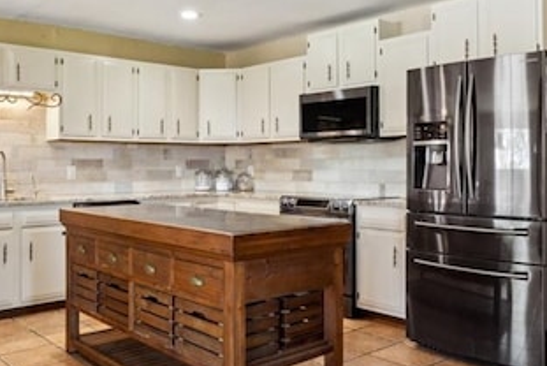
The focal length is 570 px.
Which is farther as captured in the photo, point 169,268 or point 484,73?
point 484,73

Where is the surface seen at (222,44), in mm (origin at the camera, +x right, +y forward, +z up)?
(-547, 5994, 1452)

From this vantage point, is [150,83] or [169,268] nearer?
[169,268]

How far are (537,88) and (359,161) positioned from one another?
202 cm

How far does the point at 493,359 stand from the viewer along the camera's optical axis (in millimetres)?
3379

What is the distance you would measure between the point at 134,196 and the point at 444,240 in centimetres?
313

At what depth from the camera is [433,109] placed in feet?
11.8

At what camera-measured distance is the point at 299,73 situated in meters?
5.18

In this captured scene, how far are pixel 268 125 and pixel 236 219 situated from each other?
2.69 meters

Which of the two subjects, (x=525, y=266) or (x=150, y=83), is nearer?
(x=525, y=266)

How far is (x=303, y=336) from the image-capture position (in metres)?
2.67

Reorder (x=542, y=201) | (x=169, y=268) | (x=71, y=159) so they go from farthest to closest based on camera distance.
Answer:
(x=71, y=159) → (x=542, y=201) → (x=169, y=268)

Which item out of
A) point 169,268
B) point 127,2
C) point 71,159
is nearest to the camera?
point 169,268

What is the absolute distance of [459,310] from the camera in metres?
3.50

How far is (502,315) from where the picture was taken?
3.33m

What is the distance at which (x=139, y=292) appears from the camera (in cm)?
287

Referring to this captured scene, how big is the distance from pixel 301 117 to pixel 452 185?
187 cm

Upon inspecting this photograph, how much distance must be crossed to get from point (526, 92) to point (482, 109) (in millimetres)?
244

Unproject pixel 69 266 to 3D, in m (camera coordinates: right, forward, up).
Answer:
(-1.26, 3.45, -0.51)

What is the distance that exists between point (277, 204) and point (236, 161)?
4.78ft

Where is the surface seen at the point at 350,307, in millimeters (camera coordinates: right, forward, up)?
(582, 4510, -953)

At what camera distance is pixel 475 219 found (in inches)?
134

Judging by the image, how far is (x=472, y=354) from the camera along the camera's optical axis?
3460mm
